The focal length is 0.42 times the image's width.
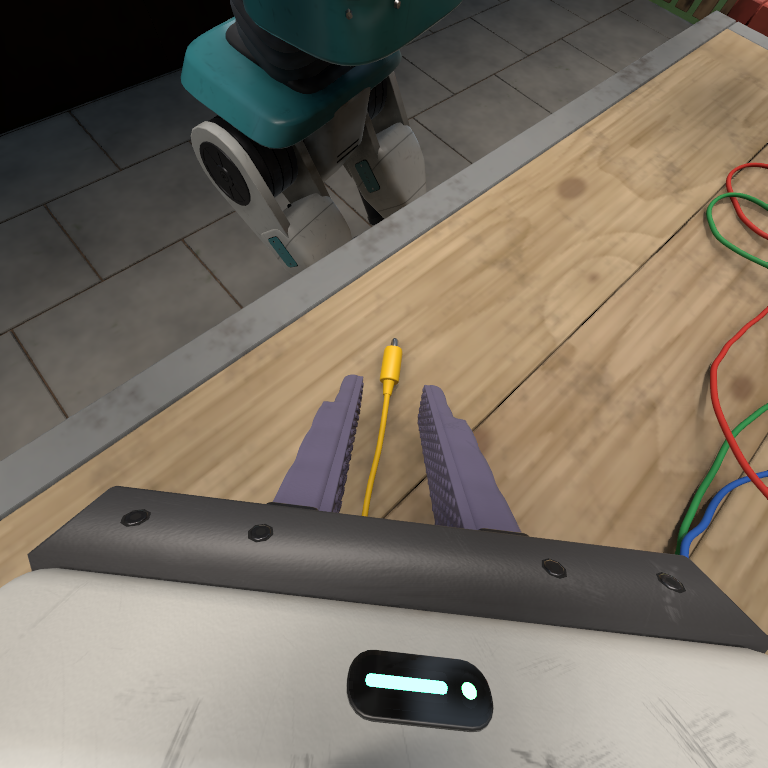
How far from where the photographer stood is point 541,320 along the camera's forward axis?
0.29 metres

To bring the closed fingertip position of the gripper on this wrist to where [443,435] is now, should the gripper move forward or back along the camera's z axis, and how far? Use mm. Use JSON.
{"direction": "back", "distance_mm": 64}

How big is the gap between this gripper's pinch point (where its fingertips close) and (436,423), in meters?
0.06

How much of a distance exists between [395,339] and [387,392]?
0.04 meters

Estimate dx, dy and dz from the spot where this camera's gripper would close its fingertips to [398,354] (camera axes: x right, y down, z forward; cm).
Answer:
(0.6, -3.0, 4.3)

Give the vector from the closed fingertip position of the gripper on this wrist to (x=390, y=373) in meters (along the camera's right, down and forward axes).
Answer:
(0.000, -0.016, 0.035)

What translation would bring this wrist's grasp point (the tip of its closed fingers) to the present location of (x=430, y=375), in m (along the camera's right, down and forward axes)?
(0.031, -0.015, 0.053)

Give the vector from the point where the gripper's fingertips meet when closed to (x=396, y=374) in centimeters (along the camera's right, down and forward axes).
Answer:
(0.5, -1.6, 3.7)

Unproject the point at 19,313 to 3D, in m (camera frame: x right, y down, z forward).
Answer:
(-1.189, -0.230, 1.136)

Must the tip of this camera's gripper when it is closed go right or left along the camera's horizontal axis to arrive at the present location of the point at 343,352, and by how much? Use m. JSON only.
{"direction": "left", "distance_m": 0.035}

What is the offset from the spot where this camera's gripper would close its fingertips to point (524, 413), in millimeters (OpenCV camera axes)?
(99, 13, 47)

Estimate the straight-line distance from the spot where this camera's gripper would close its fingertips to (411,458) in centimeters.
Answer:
5.3

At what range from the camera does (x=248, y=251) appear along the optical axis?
1.29m

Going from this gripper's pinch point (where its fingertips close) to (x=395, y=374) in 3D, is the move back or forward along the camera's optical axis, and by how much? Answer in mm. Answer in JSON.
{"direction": "forward", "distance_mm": 37}

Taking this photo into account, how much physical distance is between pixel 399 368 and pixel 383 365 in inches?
0.46

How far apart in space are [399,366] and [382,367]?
0.01 metres

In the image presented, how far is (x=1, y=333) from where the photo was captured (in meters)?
1.11

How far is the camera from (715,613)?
6.5 centimetres

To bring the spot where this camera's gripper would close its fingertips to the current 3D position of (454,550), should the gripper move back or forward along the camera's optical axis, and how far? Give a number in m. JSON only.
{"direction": "back", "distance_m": 0.138}

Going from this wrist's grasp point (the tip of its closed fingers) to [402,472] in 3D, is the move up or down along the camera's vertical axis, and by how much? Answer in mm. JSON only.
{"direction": "down", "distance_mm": 50}
